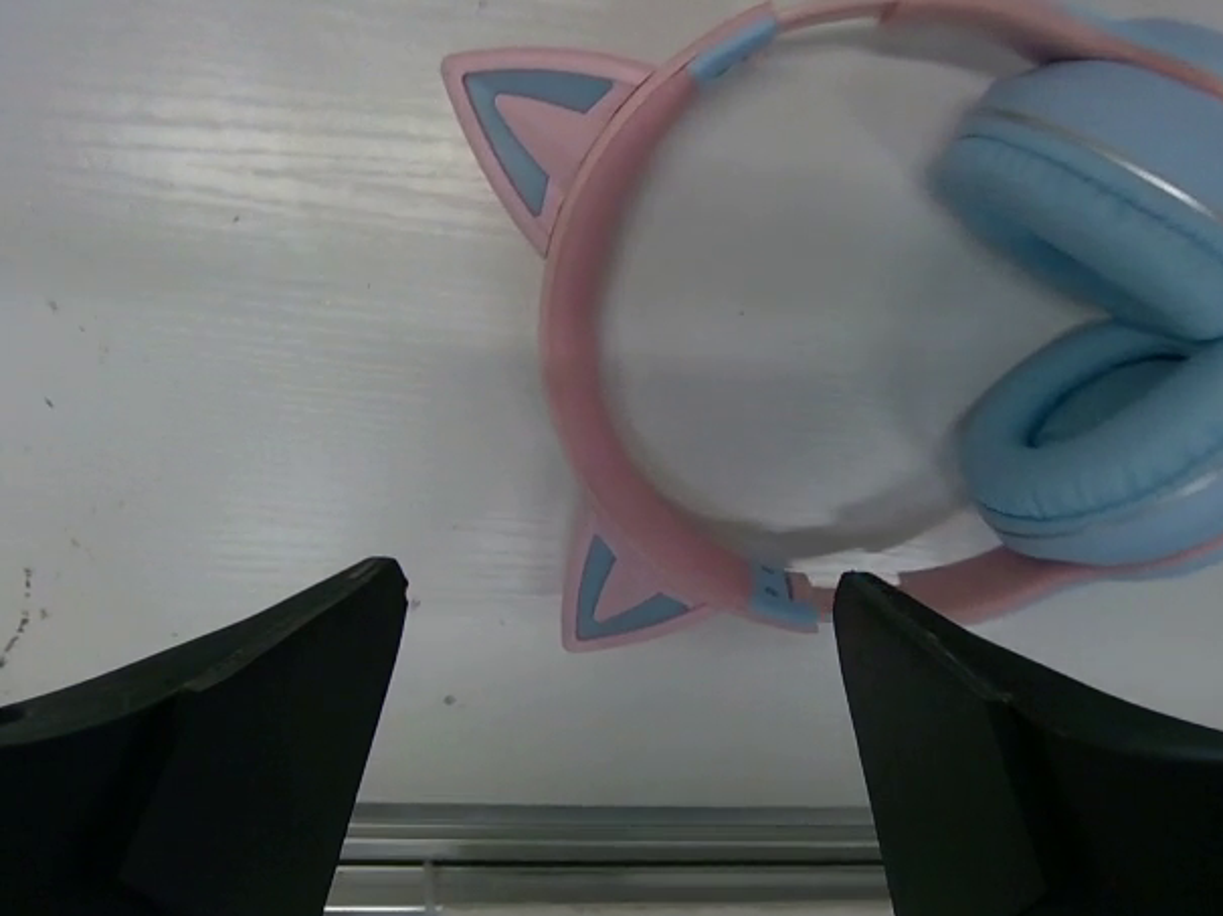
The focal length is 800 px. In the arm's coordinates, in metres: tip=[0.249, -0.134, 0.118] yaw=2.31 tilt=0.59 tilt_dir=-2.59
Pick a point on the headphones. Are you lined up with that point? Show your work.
Headphones: at (1124, 166)
Spot straight below the gripper: (591, 461)
Offset right in the image ≈ 0.115 m
Offset up in the image ≈ 0.078 m
Image right, in the arm's axes = (cos(yaw), sin(yaw)) = (cos(2.31), sin(2.31)) = (-0.674, 0.739)
Image up, in the arm's axes = (-sin(yaw), cos(yaw)) = (-0.739, -0.674)
Move = offset right * image right + offset up * image up = 0.115 * (-0.674, 0.739) + 0.078 * (-0.739, -0.674) = (-0.135, 0.032) m
New position = tip + move = (0.249, -0.134) + (-0.135, 0.032) = (0.114, -0.102) m
Distance to move = sqrt((-0.135)^2 + 0.032^2) = 0.139 m
Lined up (within 0.02 m)? 0.139 >= 0.02, so no
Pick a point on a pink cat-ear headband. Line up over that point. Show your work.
Pink cat-ear headband: at (562, 126)
Spot straight below the gripper: (591, 461)
Offset right in the image ≈ -0.007 m
Offset up in the image ≈ 0.089 m
Image right, in the arm's axes = (cos(yaw), sin(yaw)) = (cos(2.31), sin(2.31)) = (-0.674, 0.739)
Image up, in the arm's axes = (-sin(yaw), cos(yaw)) = (-0.739, -0.674)
Move = offset right * image right + offset up * image up = -0.007 * (-0.674, 0.739) + 0.089 * (-0.739, -0.674) = (-0.061, -0.065) m
New position = tip + move = (0.249, -0.134) + (-0.061, -0.065) = (0.188, -0.199) m
Distance to move = sqrt((-0.061)^2 + (-0.065)^2) = 0.089 m
Lined up before the move (within 0.02 m)? 0.089 >= 0.02, so no
